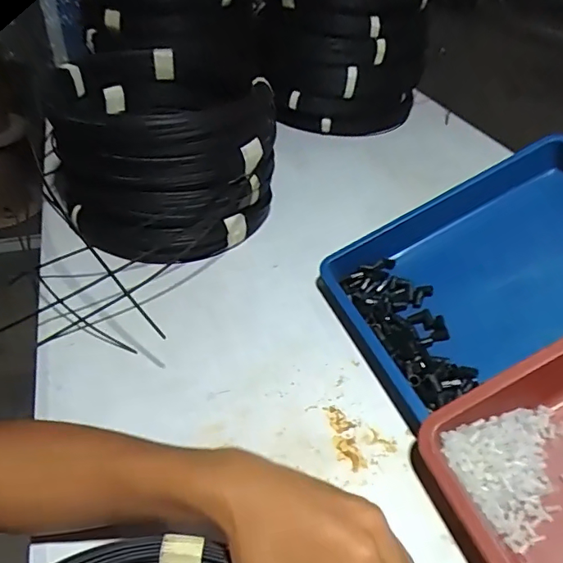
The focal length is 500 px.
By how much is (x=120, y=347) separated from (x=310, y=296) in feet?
0.70

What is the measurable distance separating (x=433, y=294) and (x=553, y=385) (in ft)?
0.50

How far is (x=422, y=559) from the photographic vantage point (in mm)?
346

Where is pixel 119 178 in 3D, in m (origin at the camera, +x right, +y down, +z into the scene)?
(-0.173, -0.110, 0.532)

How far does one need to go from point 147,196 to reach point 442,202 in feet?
1.07

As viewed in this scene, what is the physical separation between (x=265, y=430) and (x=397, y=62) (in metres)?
0.66

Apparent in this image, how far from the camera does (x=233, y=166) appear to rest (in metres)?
0.56

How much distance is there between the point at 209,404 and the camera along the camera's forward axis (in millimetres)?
445

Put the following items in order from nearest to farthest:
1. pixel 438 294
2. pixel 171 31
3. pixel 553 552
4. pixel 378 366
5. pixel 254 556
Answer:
1. pixel 254 556
2. pixel 553 552
3. pixel 378 366
4. pixel 438 294
5. pixel 171 31

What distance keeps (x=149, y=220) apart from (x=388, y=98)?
514mm

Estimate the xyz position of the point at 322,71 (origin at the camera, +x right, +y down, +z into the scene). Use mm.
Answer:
(65, -333, 796)

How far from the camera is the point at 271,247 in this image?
0.64m

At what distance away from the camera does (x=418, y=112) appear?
98.2cm

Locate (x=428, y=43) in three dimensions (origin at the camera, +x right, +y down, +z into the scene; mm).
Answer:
(244, -395, 835)

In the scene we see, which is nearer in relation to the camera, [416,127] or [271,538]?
[271,538]

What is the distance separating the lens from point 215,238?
597mm

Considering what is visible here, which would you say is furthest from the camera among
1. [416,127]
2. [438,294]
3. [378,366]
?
[416,127]

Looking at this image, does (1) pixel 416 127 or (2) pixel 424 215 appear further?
(1) pixel 416 127

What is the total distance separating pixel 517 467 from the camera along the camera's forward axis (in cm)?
38.3

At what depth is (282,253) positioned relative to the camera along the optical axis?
632mm

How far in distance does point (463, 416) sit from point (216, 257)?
0.34 m

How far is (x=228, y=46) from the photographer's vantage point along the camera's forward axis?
72.9cm

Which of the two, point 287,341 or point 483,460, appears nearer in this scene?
point 483,460
